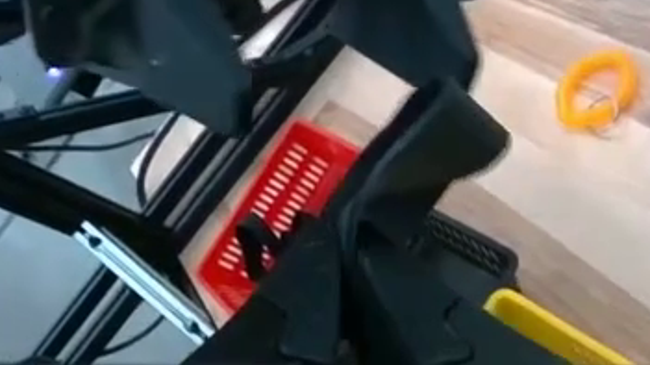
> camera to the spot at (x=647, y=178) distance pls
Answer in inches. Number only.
14.3
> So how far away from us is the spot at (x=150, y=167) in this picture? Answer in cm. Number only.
68.6
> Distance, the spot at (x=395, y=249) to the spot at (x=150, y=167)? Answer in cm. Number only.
63.1
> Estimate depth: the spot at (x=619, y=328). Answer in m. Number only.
0.342
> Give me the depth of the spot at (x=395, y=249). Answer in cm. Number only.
9.2
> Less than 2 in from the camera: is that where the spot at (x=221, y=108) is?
Nope
